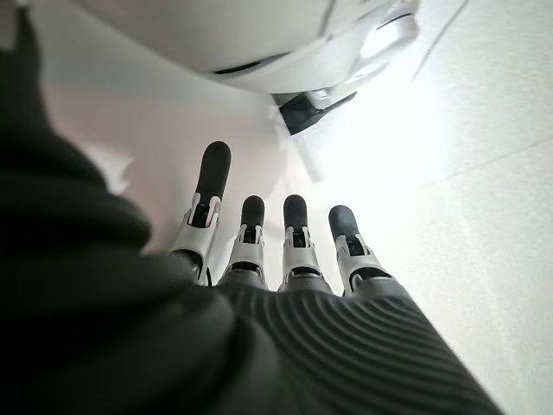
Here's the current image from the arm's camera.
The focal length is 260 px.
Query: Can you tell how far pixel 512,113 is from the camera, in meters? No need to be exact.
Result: 0.45 meters.
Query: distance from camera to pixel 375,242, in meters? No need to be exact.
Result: Roughly 0.56 meters.
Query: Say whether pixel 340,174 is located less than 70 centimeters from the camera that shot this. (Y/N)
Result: Y.
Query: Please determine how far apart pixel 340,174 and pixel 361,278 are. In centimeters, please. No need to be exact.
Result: About 49 centimeters.
